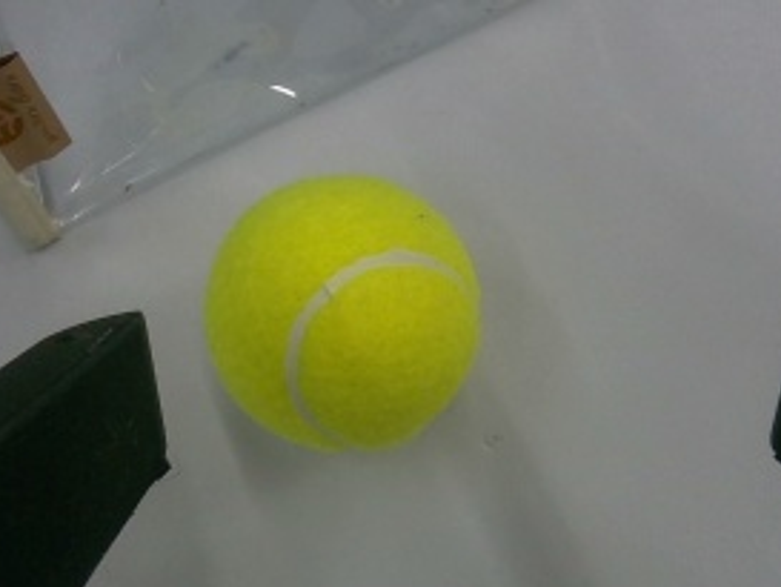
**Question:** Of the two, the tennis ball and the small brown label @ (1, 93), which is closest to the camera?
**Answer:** The tennis ball

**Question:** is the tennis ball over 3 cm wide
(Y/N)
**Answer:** Y

